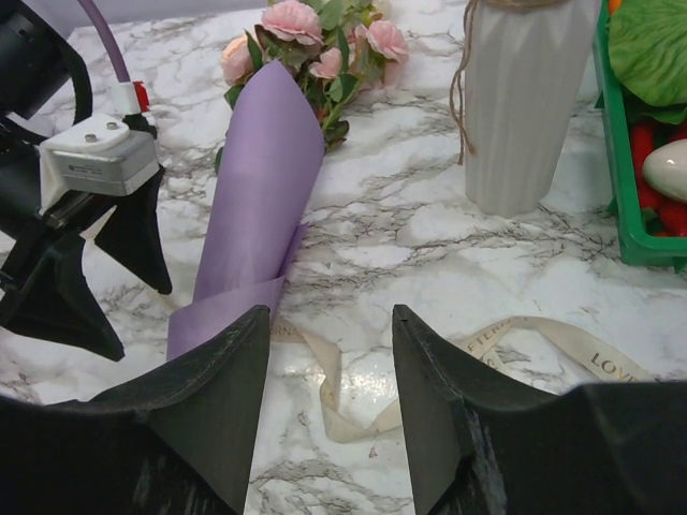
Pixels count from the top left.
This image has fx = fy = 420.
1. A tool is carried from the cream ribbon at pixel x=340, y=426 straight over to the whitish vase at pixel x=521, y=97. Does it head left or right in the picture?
Right
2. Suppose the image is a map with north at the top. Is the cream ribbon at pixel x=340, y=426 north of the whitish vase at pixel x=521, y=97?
No
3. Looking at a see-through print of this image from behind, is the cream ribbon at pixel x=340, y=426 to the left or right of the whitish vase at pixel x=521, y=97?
Right
